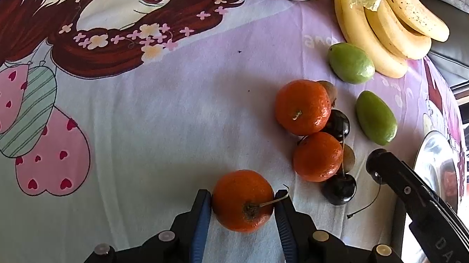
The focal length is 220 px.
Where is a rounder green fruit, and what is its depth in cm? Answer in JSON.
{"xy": [377, 122], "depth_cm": 17.0}
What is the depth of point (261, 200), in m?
0.11
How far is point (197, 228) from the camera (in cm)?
8.6
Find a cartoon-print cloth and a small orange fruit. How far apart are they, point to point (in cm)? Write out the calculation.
Cartoon-print cloth: pixel (125, 64), depth: about 13.0 cm
Small orange fruit: pixel (303, 104), depth: about 13.4 cm
Offset in the image plane: about 12.6 cm
Depth offset = 13.4 - 13.0 = 0.4 cm
Distance = sqrt(offset in the image plane^2 + depth offset^2) = sqrt(12.6^2 + 0.4^2) = 12.6 cm
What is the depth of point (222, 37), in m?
0.16
